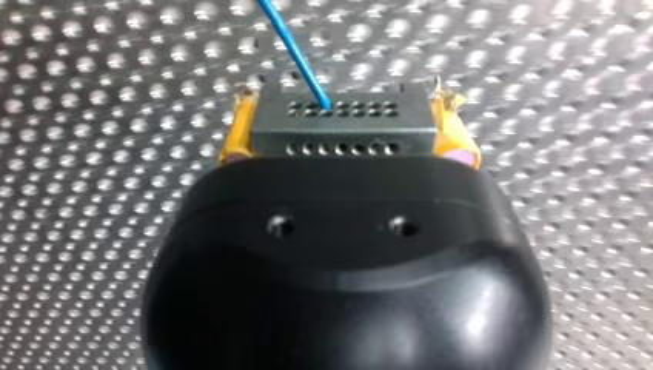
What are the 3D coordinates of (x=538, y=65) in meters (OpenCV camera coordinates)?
(0.110, -0.064, 0.240)

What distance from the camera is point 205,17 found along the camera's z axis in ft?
0.818

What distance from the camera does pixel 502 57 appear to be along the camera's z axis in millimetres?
240

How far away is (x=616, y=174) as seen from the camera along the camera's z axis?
26.3 centimetres

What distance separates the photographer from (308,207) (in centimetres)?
7.4

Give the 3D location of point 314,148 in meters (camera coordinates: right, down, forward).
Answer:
(-0.002, -0.010, 0.107)

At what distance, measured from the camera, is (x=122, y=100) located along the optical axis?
0.278 metres

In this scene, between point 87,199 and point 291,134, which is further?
point 87,199

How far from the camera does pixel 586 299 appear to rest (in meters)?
0.305

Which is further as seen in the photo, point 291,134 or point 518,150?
point 518,150

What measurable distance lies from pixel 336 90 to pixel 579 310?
0.721 feet

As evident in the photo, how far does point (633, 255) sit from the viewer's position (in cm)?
28.6

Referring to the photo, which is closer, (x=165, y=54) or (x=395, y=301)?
(x=395, y=301)

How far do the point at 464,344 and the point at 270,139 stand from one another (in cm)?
6.3

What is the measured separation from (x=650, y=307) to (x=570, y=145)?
0.135m

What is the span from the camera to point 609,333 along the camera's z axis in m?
0.317

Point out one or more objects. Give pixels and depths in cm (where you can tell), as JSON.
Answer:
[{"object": "blue cable", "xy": [298, 51]}, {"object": "grey connector", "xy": [339, 133], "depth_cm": 10.5}]

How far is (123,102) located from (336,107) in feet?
0.691
